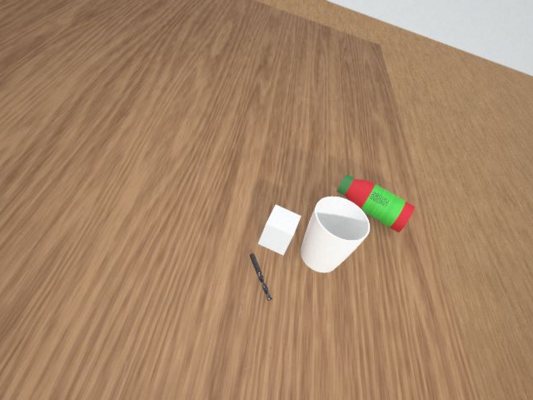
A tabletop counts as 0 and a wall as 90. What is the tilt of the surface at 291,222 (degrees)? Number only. 0
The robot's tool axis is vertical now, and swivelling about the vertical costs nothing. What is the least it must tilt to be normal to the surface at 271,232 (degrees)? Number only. 90
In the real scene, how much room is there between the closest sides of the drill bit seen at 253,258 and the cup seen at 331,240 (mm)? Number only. 58
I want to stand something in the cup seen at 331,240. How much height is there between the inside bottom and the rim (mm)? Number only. 69
